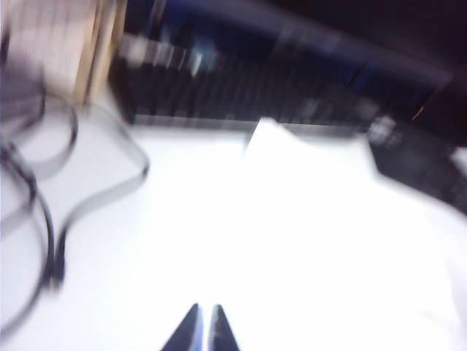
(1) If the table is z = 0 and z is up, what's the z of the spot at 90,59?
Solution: Relative to the table, the height of the spot at 90,59 is 6.1 centimetres.
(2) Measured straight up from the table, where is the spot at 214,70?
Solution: The spot at 214,70 is 4.1 centimetres above the table.
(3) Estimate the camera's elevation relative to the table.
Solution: The camera is 24.4 centimetres above the table.
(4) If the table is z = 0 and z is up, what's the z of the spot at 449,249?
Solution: Measured up from the table, the spot at 449,249 is at 0.0 centimetres.
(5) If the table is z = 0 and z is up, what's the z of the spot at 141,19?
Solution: Relative to the table, the height of the spot at 141,19 is 5.6 centimetres.
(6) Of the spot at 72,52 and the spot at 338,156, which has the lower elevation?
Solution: Of the spot at 72,52 and the spot at 338,156, the spot at 338,156 is lower.
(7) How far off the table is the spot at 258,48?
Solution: Relative to the table, the height of the spot at 258,48 is 5.3 centimetres.
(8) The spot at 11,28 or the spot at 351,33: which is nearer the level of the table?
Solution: Of the spot at 11,28 and the spot at 351,33, the spot at 11,28 is lower.
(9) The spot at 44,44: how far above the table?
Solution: The spot at 44,44 is 6.7 centimetres above the table.
